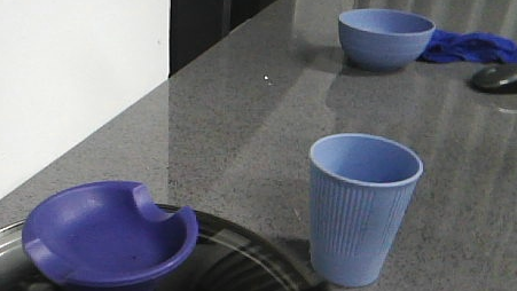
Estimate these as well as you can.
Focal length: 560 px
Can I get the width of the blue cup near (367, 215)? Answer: The blue cup near (367, 215): about 2.7 inches.
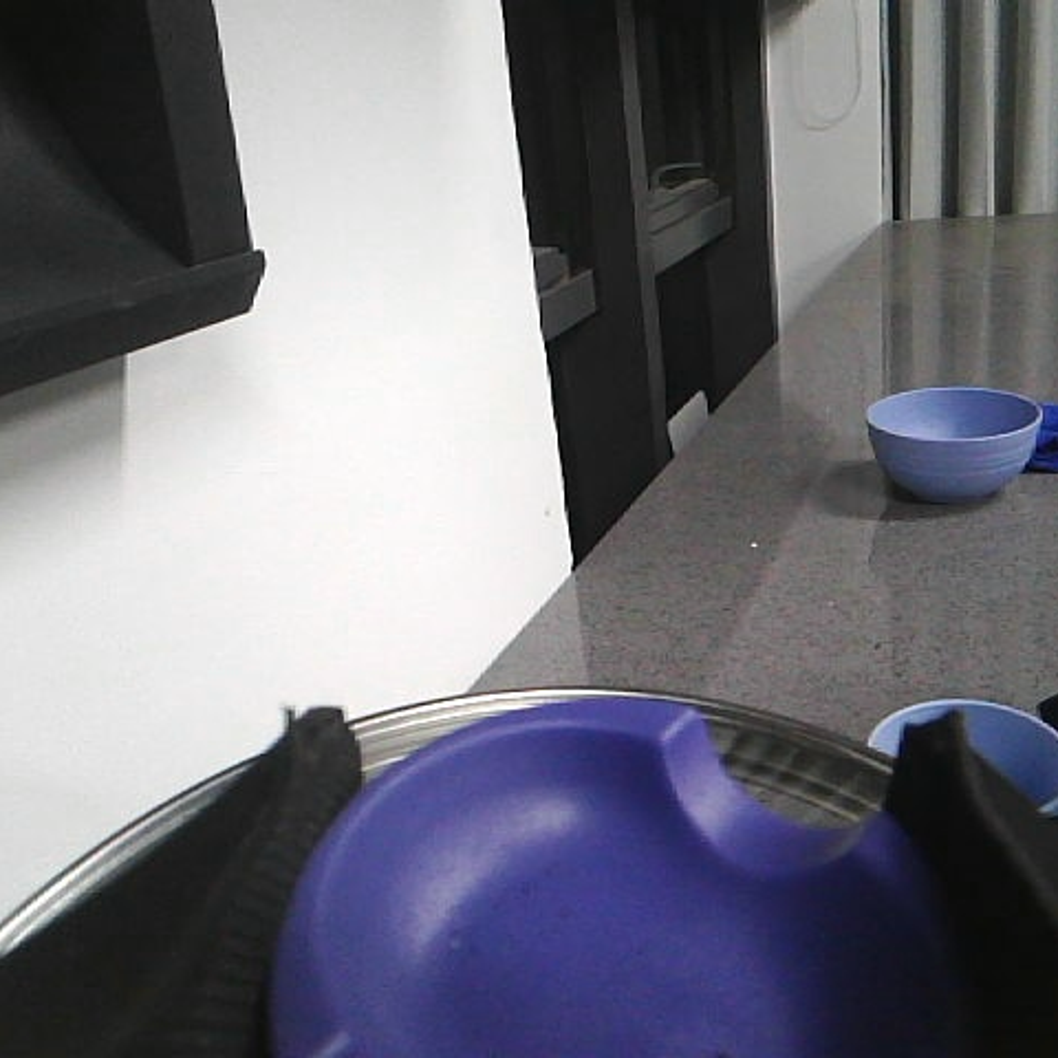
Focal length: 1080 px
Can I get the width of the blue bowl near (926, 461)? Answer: The blue bowl near (926, 461): about 5.0 inches.
